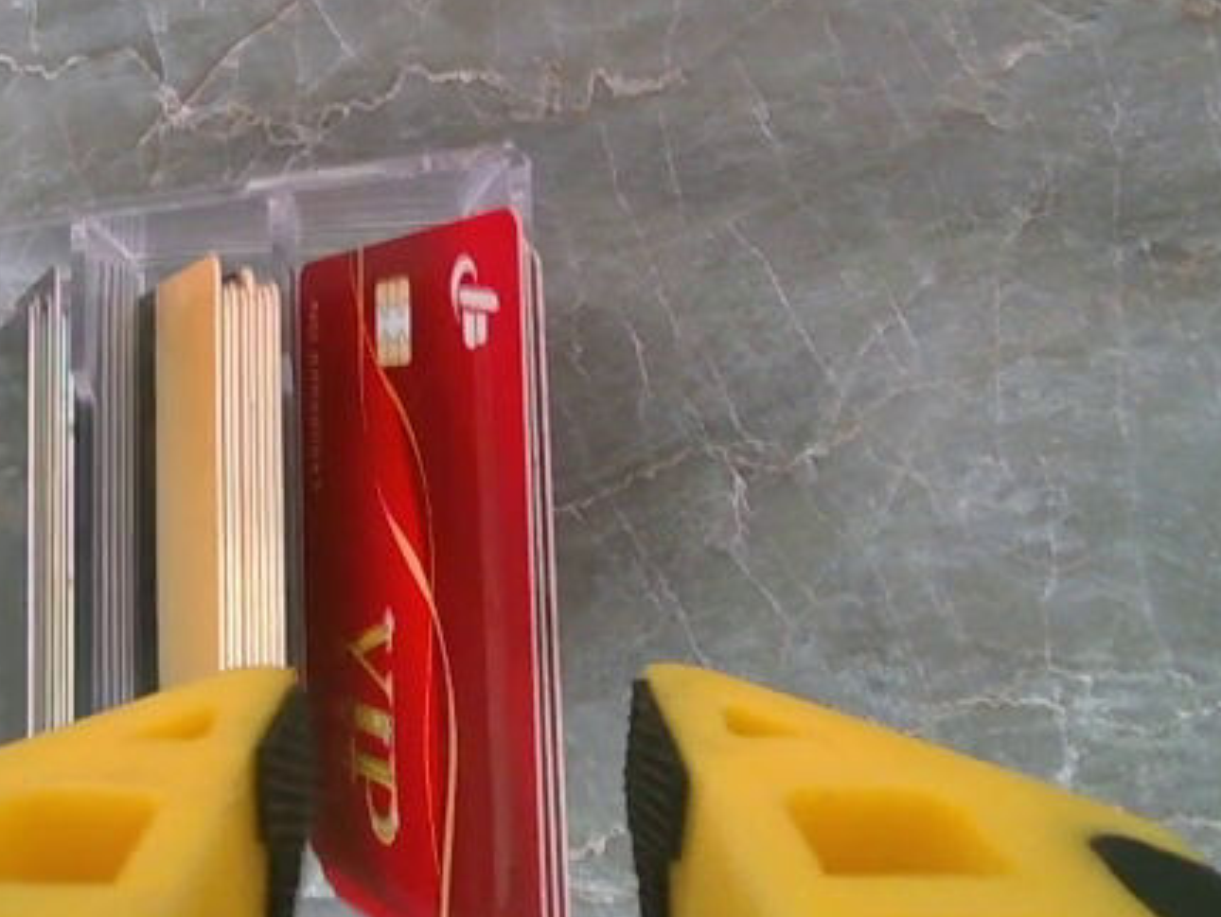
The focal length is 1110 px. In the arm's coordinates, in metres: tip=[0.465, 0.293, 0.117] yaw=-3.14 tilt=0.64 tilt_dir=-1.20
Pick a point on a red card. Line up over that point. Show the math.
Red card: pixel (427, 532)
Spot straight below the gripper: (534, 656)
Offset right in the image ≈ -0.016 m
Offset up in the image ≈ 0.012 m
Image right, in the arm's axes = (cos(yaw), sin(yaw)) = (cos(-3.14), sin(-3.14)) = (-1.000, -0.002)
Image up, in the arm's axes = (-sin(yaw), cos(yaw)) = (0.002, -1.000)
Move = offset right × image right + offset up × image up = -0.016 × (-1.000, -0.002) + 0.012 × (0.002, -1.000) = (0.016, -0.012) m
Goal = tip + move = (0.465, 0.293) + (0.016, -0.012) = (0.481, 0.281) m
Distance to move = √(0.016² + (-0.012)²) = 0.02000 m
Already lined up (within 0.02 m)? 0.02000 ≥ 0.02, so no
